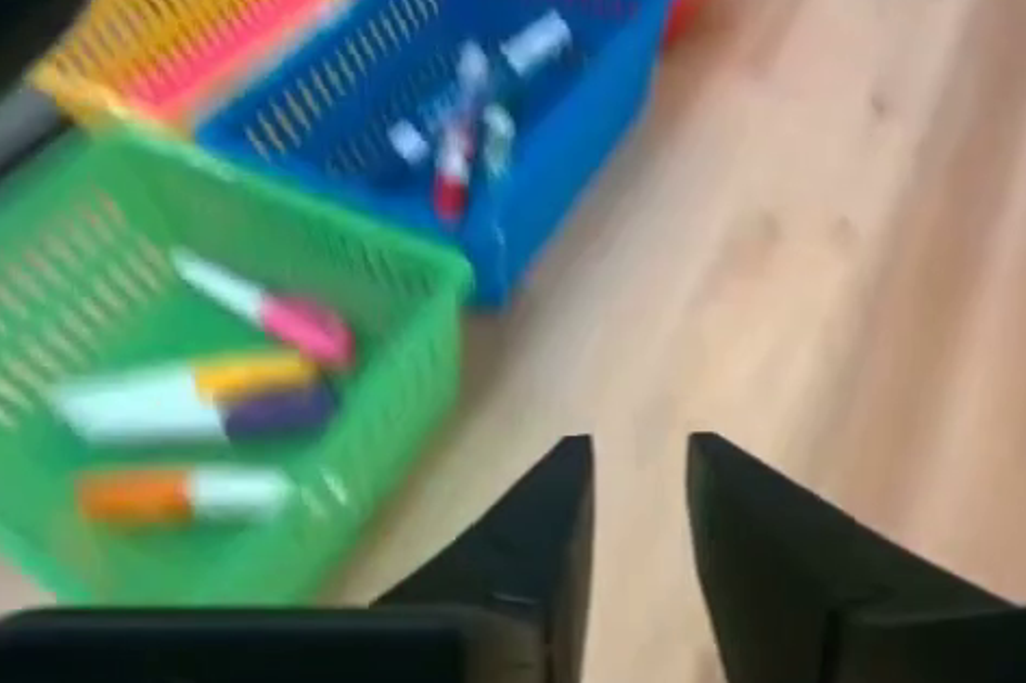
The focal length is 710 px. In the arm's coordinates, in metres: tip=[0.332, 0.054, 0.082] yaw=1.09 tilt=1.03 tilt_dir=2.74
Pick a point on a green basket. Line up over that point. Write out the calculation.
Green basket: pixel (40, 295)
Where the gripper would land: (666, 643)
Gap right in the image ≈ -0.193 m
Gap up in the image ≈ 0.099 m
Image right, in the arm's axes = (cos(yaw), sin(yaw)) = (cos(1.09), sin(1.09)) = (0.462, 0.887)
Image up, in the arm's axes = (-sin(yaw), cos(yaw)) = (-0.887, 0.462)
Move = gap right × image right + gap up × image up = -0.193 × (0.462, 0.887) + 0.099 × (-0.887, 0.462) = (-0.177, -0.125) m
New position = tip + move = (0.332, 0.054) + (-0.177, -0.125) = (0.155, -0.071) m
Distance to move = √((-0.177)² + (-0.125)²) = 0.217 m
Lined up already (within 0.02 m)? 0.217 ≥ 0.02, so no
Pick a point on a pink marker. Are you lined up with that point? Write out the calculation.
Pink marker: pixel (296, 319)
Where the gripper would land: (666, 643)
Gap right in the image ≈ -0.115 m
Gap up in the image ≈ 0.099 m
Image right, in the arm's axes = (cos(yaw), sin(yaw)) = (cos(1.09), sin(1.09)) = (0.462, 0.887)
Image up, in the arm's axes = (-sin(yaw), cos(yaw)) = (-0.887, 0.462)
Move = gap right × image right + gap up × image up = -0.115 × (0.462, 0.887) + 0.099 × (-0.887, 0.462) = (-0.141, -0.056) m
New position = tip + move = (0.332, 0.054) + (-0.141, -0.056) = (0.191, -0.002) m
Distance to move = √((-0.141)² + (-0.056)²) = 0.152 m
Lined up (within 0.02 m)? 0.152 ≥ 0.02, so no
